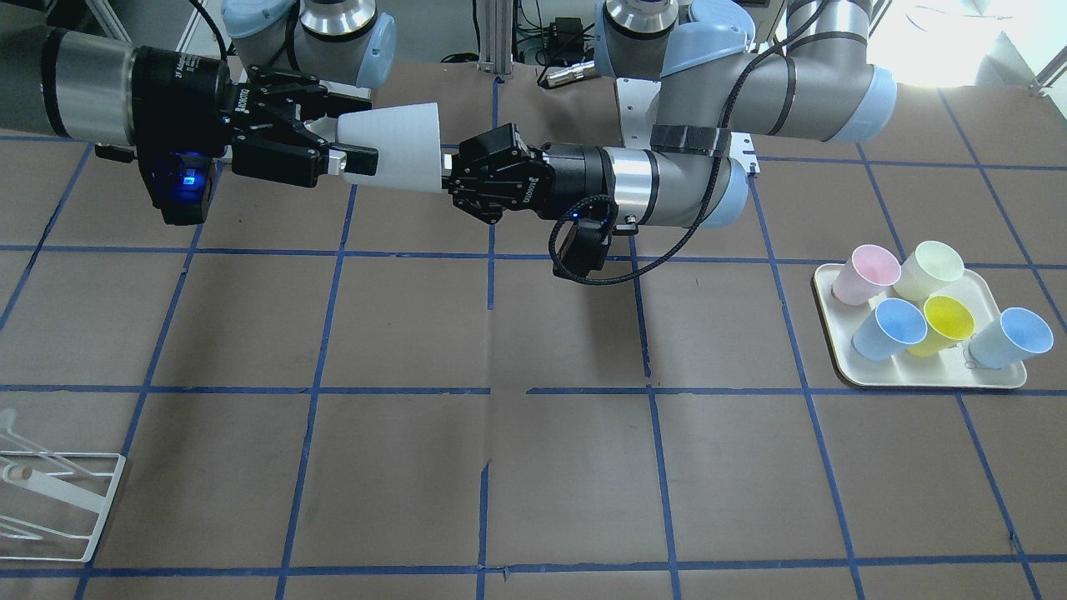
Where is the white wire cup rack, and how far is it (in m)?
(53, 505), 0.744 m
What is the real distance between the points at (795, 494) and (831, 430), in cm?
11.5
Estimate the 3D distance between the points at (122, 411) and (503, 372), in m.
0.533
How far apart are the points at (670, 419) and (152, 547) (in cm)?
69.7
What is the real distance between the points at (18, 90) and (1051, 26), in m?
3.153
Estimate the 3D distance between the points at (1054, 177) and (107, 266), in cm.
170.1
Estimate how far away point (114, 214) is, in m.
0.979
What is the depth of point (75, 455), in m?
0.767
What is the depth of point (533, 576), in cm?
73.2
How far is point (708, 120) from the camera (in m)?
0.553
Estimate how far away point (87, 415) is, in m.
0.803
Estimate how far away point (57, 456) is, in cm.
73.7
